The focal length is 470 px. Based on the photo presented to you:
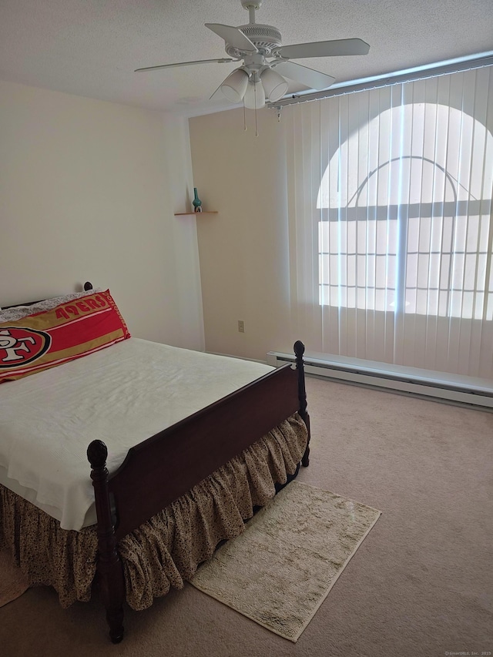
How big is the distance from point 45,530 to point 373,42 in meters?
2.97

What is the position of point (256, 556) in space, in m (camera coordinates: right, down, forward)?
(0.05, 1.03, 2.11)

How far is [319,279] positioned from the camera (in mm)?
3998

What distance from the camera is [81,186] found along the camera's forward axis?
143 inches

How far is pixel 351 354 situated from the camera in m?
3.96

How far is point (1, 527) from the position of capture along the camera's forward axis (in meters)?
2.17

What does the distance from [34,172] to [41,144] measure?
212mm

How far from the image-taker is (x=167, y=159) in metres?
4.32

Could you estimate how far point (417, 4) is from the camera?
2148mm

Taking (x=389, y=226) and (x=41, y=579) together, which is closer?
(x=41, y=579)

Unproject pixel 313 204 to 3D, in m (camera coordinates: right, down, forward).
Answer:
(0.55, -1.03, 3.89)

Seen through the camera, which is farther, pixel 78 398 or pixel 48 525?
pixel 78 398

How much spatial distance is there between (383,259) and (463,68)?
1329 mm

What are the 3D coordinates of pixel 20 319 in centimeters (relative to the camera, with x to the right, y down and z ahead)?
(-144, -6, 298)

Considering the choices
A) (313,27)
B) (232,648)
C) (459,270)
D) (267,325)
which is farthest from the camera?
(267,325)

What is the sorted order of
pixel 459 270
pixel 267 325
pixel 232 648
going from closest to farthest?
pixel 232 648 < pixel 459 270 < pixel 267 325

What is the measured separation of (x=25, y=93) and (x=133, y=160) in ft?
3.28

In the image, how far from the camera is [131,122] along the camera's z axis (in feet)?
12.9

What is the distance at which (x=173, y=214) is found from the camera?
14.5 feet

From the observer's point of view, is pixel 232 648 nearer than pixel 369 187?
Yes

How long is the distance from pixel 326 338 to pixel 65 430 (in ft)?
8.30

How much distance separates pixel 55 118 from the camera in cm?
338

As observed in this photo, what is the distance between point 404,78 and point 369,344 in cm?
195
